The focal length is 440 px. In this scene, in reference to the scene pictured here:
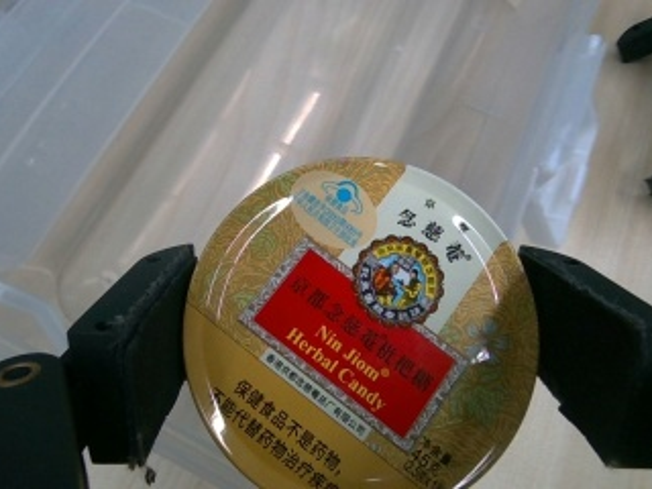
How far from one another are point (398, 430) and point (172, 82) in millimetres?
259

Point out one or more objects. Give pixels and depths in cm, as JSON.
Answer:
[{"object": "round gold candy tin", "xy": [353, 331], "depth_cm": 8.2}]

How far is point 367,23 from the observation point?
293mm

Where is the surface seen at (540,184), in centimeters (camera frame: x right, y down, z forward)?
(7.5, -2.1, 15.6)

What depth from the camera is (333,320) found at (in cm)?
8.2

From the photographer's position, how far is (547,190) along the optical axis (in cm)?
17.0

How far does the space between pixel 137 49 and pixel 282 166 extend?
125 mm

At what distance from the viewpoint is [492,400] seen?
8.2 centimetres

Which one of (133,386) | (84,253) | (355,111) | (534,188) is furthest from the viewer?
(355,111)

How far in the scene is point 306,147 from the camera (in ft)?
0.860

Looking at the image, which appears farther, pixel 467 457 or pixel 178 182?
pixel 178 182

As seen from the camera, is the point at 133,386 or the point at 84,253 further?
the point at 84,253

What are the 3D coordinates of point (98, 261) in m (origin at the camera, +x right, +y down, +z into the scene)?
(-0.123, 0.009, 0.236)

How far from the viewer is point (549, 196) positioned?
0.579 feet

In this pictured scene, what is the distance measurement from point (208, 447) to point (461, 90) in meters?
0.250

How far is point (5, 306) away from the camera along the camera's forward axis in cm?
22.7

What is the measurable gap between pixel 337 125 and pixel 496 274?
0.657ft

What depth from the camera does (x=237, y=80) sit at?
0.275m
